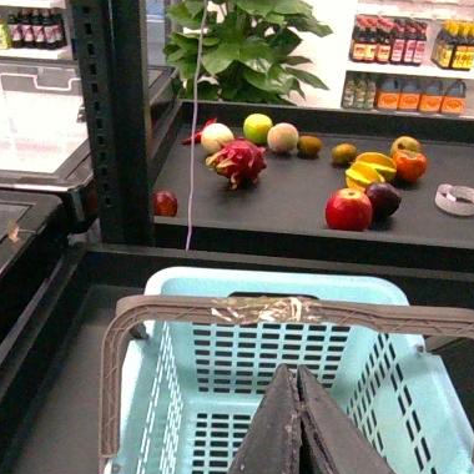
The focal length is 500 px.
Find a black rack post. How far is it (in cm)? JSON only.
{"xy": [107, 9], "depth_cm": 66.9}
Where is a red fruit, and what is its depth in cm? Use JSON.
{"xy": [238, 162], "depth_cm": 116.5}
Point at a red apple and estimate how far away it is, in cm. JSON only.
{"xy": [349, 208], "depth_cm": 102.9}
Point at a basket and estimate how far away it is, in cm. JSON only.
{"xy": [196, 377], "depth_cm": 66.4}
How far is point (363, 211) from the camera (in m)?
1.031
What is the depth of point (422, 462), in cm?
44.3
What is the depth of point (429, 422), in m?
0.441
